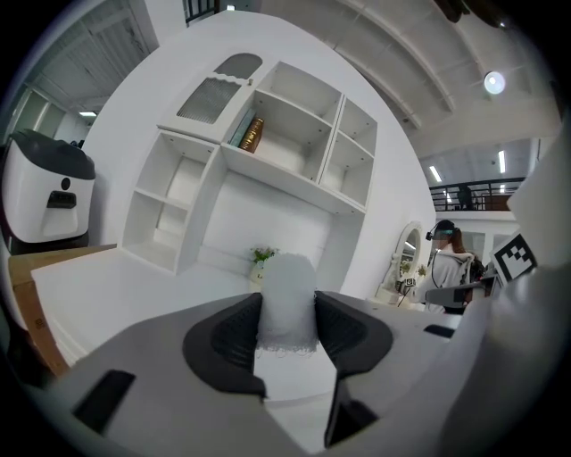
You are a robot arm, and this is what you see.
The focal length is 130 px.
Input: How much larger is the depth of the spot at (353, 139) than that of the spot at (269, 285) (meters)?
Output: 0.739
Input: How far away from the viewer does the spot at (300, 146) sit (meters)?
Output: 0.736
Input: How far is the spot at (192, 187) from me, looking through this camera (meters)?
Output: 0.600
